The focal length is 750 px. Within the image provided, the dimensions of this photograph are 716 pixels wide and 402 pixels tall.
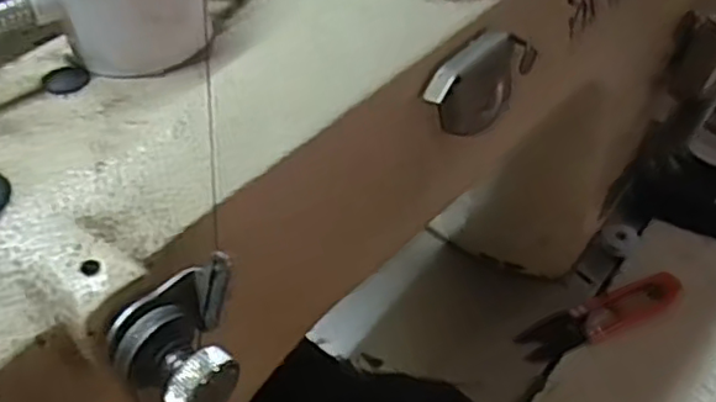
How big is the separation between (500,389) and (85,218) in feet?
0.954

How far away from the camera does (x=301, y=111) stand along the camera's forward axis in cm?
17.9

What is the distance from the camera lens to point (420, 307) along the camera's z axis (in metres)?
0.426

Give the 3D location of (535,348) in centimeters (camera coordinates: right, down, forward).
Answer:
(9.8, 8.1, 41.5)

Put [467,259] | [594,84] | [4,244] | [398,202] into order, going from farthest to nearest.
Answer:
[467,259], [594,84], [398,202], [4,244]

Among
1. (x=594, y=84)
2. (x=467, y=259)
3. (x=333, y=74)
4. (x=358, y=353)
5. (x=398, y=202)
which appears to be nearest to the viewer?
(x=333, y=74)

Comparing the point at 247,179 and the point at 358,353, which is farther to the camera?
the point at 358,353

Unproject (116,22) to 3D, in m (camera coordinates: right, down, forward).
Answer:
(-0.055, -0.040, 0.170)

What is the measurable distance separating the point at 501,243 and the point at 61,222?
31.8 cm

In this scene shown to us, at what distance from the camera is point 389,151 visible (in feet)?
0.662

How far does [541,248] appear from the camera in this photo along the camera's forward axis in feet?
1.383

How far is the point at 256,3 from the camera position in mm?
204

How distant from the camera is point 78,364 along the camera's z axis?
5.60 inches

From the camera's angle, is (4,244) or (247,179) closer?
(4,244)

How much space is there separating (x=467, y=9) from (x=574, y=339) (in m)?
0.258

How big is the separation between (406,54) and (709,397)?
296 mm

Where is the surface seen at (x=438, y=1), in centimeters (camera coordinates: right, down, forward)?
(2.3, -5.6, 21.3)

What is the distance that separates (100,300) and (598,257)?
0.372 m

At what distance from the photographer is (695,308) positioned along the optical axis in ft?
1.410

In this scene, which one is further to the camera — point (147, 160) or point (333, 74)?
point (333, 74)

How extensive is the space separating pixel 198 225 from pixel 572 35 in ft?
0.561

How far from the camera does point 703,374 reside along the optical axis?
1.331 feet

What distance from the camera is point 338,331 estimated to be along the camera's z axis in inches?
16.23
